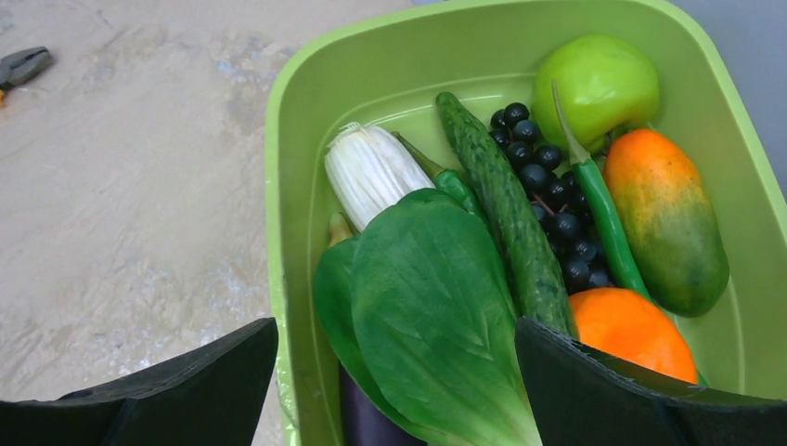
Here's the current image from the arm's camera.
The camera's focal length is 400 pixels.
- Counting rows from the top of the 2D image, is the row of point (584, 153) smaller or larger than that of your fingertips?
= smaller
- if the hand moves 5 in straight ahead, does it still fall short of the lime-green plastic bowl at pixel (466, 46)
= yep
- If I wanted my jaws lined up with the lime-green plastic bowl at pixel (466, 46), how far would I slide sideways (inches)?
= right: 2
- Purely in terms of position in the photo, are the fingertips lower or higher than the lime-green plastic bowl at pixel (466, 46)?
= lower
